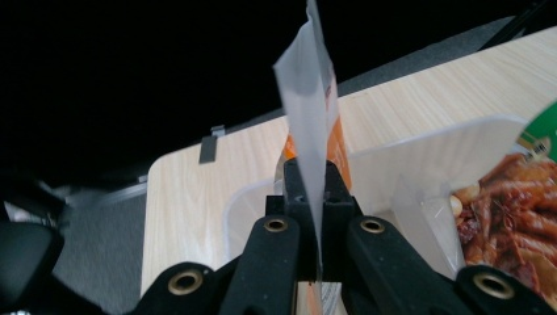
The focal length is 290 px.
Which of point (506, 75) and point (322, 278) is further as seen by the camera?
point (506, 75)

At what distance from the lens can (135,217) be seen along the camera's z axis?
113.0 cm

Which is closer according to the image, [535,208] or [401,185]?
[535,208]

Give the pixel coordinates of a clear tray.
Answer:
(419, 158)

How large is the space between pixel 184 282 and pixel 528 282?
0.21 metres

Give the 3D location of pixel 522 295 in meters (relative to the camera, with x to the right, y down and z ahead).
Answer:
(0.043, 0.025, 0.050)

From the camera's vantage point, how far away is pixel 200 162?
0.37 metres

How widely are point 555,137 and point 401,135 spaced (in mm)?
155

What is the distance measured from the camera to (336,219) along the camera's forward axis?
77 mm

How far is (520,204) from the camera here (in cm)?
19.1

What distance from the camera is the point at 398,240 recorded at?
64 mm

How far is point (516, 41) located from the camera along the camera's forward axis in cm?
38.3

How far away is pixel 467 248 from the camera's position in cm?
23.7

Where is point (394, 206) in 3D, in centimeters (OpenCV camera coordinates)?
(11.2, 4.7, 27.3)

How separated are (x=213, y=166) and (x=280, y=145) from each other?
3.51 inches

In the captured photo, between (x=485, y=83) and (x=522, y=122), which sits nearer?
(x=522, y=122)

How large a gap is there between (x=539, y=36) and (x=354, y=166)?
14.71 inches

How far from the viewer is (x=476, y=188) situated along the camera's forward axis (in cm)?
25.5
